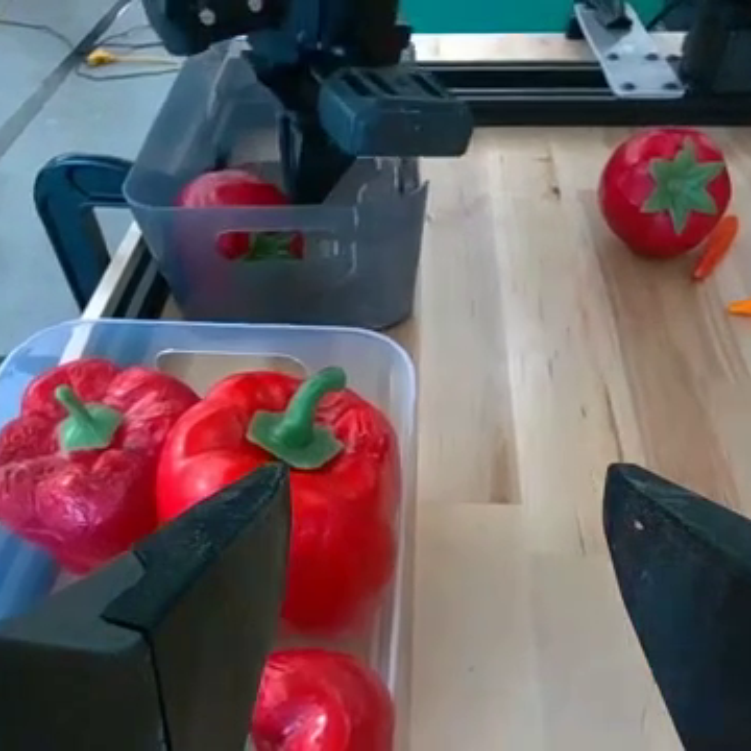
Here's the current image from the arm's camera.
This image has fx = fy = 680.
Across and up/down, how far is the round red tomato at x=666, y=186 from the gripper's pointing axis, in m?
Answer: Aligning the claw with the round red tomato at x=666, y=186 in the gripper frame takes 0.129m right and 0.031m up.
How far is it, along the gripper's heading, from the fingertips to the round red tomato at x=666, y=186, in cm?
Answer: That'd be 26.3cm.
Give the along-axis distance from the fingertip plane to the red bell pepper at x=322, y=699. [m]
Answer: 0.017m from the fingertips.
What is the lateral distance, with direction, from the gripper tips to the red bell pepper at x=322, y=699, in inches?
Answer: 1.0in left to line up with the red bell pepper at x=322, y=699.
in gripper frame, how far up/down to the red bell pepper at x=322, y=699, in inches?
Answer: The up/down offset of the red bell pepper at x=322, y=699 from the tool axis, in the tool frame, is 2.4in down.
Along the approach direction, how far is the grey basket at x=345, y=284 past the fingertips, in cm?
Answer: 22.4cm or so.
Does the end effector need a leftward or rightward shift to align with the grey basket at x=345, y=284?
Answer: left
